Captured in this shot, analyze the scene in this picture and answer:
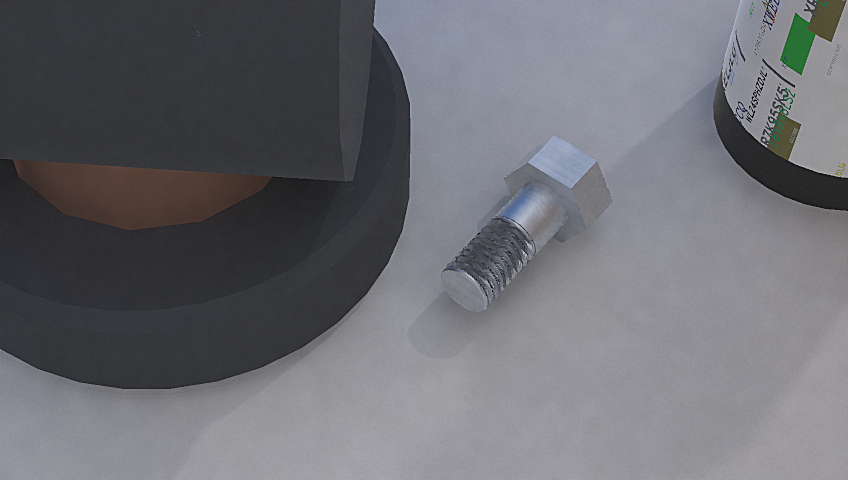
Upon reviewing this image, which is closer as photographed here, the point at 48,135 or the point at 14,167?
the point at 48,135

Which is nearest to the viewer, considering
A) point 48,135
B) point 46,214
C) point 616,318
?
point 48,135

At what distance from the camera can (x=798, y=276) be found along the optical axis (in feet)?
1.282

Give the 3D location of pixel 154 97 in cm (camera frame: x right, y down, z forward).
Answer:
(-5.7, -3.0, 29.4)

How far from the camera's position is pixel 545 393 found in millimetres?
367

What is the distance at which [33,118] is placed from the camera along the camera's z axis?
0.301 meters

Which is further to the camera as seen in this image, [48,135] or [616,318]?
[616,318]

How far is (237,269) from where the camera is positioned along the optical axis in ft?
1.134

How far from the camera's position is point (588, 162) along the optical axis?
381 millimetres

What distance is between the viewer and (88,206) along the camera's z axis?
34.9 centimetres

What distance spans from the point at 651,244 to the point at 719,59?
0.078 meters

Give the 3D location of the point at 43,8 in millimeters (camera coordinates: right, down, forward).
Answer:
(-77, -47, 282)

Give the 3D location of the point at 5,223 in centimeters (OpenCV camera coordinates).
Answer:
(-10.6, -0.4, 35.2)

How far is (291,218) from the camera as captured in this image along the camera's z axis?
1.166 ft

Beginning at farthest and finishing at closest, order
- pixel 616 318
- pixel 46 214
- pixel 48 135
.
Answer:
pixel 616 318, pixel 46 214, pixel 48 135

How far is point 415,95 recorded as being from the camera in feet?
1.405

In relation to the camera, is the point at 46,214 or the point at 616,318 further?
the point at 616,318

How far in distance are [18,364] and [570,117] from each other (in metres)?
0.177

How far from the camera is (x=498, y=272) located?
369mm

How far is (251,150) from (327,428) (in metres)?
0.087

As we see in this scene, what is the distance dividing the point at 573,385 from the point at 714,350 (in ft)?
0.133

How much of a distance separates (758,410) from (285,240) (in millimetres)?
132
